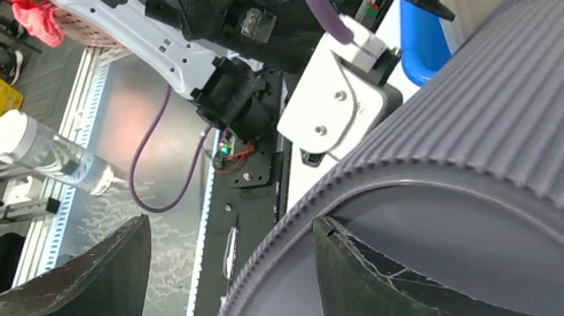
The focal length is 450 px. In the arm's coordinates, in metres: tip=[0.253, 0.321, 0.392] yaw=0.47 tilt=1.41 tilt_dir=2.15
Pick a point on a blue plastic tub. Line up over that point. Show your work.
Blue plastic tub: pixel (424, 46)
Spot straight below the gripper: (265, 243)
Gap right in the image ≈ 0.060 m
Gap up in the image ≈ 0.262 m
Image right, in the arm's axes = (cos(yaw), sin(yaw)) = (cos(0.47), sin(0.47)) = (0.892, 0.453)
Image up, in the arm's axes = (-sin(yaw), cos(yaw)) = (-0.453, 0.892)
Move = gap right × image right + gap up × image up = 0.060 × (0.892, 0.453) + 0.262 × (-0.453, 0.892) = (-0.065, 0.261) m
Target = tip + move = (0.253, 0.321) + (-0.065, 0.261) = (0.188, 0.582) m
Length of the move = √((-0.065)² + 0.261²) = 0.269 m
Already lined up (within 0.02 m)? 0.269 ≥ 0.02, so no
